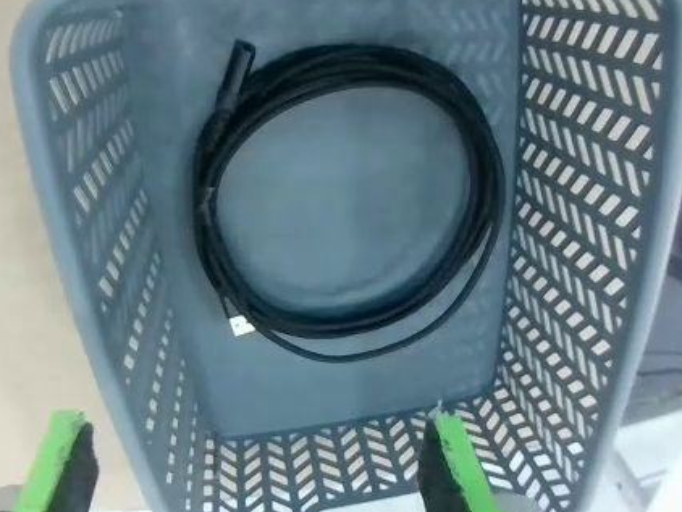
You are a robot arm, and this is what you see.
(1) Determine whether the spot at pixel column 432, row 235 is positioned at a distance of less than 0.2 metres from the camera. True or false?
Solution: false
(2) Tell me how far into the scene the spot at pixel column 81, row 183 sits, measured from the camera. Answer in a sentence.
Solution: Along the camera's viewing axis, the spot at pixel column 81, row 183 is 0.188 metres out.
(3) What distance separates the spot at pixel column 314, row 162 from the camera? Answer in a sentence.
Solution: The spot at pixel column 314, row 162 lies at roughly 0.304 metres from the camera.
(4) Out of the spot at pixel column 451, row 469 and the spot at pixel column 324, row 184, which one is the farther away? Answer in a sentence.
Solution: In terms of distance to the camera, between the spot at pixel column 451, row 469 and the spot at pixel column 324, row 184 the larger belongs to the spot at pixel column 324, row 184.
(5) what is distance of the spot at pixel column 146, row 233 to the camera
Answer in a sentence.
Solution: The distance between the lens and the spot at pixel column 146, row 233 is 0.282 metres.
